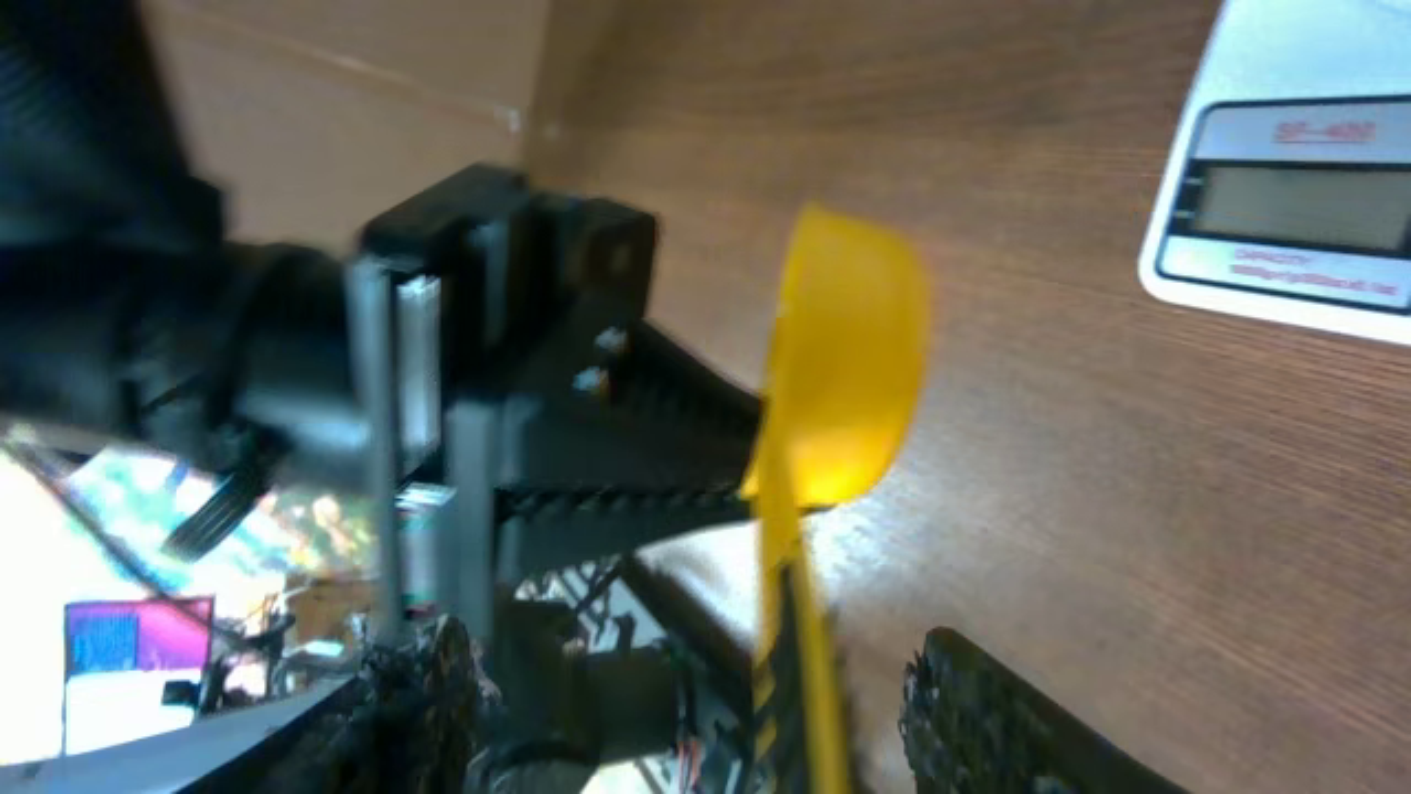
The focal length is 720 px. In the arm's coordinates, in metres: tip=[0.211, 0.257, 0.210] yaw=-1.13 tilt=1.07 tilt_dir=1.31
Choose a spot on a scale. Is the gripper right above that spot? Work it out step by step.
Scale: pixel (1282, 219)
Spot straight below the gripper: (1280, 583)
Error right in the picture ≈ 0.018 m
Error up in the picture ≈ 0.109 m
Picture right, in the arm's axes = (cos(yaw), sin(yaw)) = (cos(-1.13), sin(-1.13)) = (0.427, -0.904)
Picture up, in the arm's axes = (-sin(yaw), cos(yaw)) = (0.904, 0.427)
Move = error right * picture right + error up * picture up = 0.018 * (0.427, -0.904) + 0.109 * (0.904, 0.427) = (0.106, 0.030) m
New position = tip + move = (0.211, 0.257) + (0.106, 0.030) = (0.317, 0.287) m
Length of the move = sqrt(0.106^2 + 0.030^2) = 0.110 m
Lined up (within 0.02 m)? 0.110 >= 0.02, so no
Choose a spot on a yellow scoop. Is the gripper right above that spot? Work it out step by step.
Yellow scoop: pixel (854, 298)
Spot straight below the gripper: (1280, 583)
Error right in the picture ≈ -0.008 m
Error up in the picture ≈ 0.060 m
Picture right, in the arm's axes = (cos(yaw), sin(yaw)) = (cos(-1.13), sin(-1.13)) = (0.427, -0.904)
Picture up, in the arm's axes = (-sin(yaw), cos(yaw)) = (0.904, 0.427)
Move = error right * picture right + error up * picture up = -0.008 * (0.427, -0.904) + 0.060 * (0.904, 0.427) = (0.051, 0.033) m
New position = tip + move = (0.211, 0.257) + (0.051, 0.033) = (0.262, 0.290) m
Length of the move = sqrt(0.051^2 + 0.033^2) = 0.061 m
Lined up (within 0.02 m)? 0.061 >= 0.02, so no
